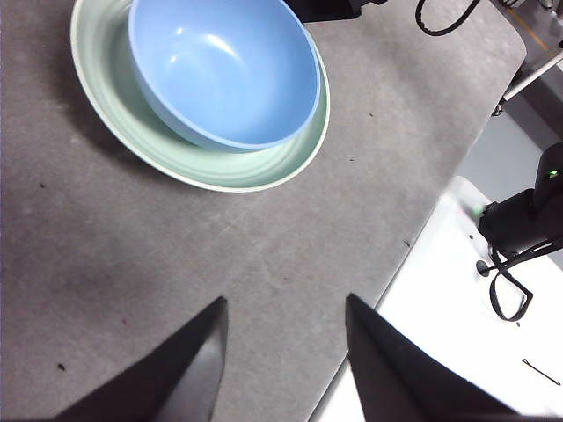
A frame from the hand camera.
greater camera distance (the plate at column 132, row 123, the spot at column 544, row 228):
The spot at column 544, row 228.
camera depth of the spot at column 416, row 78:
22 inches.
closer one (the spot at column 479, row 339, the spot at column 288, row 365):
The spot at column 288, row 365.
